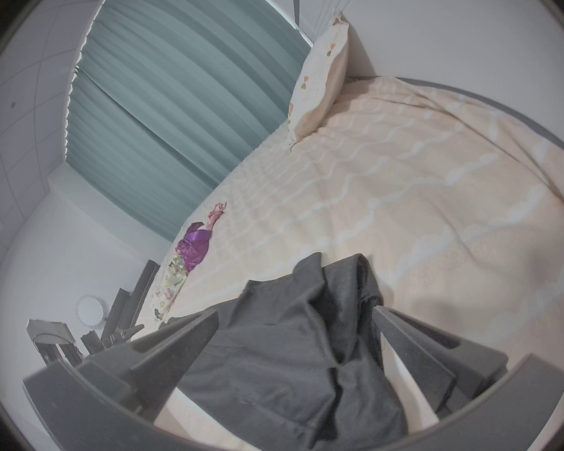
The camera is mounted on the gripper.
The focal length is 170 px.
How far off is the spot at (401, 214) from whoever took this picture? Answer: Roughly 14.6 cm from the viewpoint.
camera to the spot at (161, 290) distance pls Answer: Somewhere near 56.2 cm.
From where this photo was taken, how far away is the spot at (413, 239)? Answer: Depth: 12.0 cm.
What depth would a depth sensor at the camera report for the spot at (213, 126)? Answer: It's 138.7 cm away.
